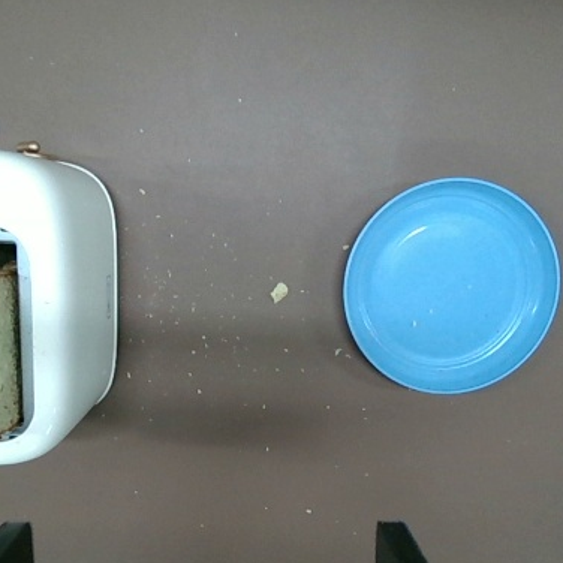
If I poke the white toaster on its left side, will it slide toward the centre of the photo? yes
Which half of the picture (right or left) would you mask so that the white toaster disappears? left
